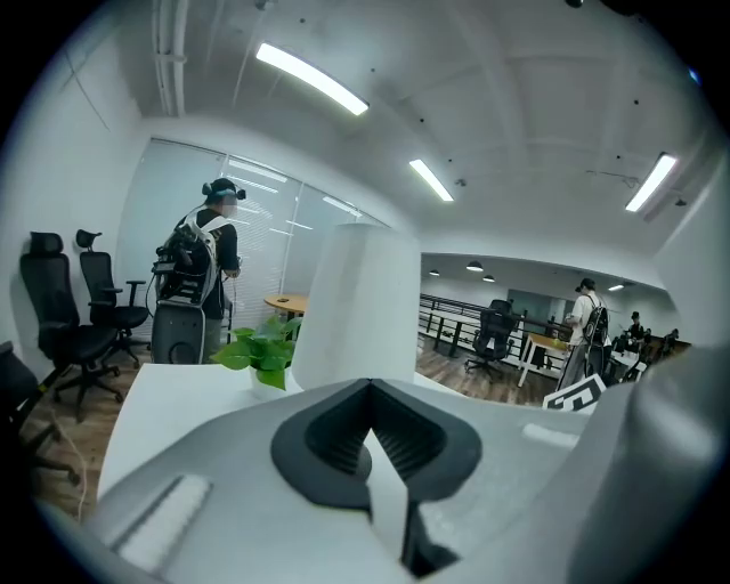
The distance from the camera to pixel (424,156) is 2.4 m.
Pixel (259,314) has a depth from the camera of 2.0 m.
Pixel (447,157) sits 2.4 m from the camera.
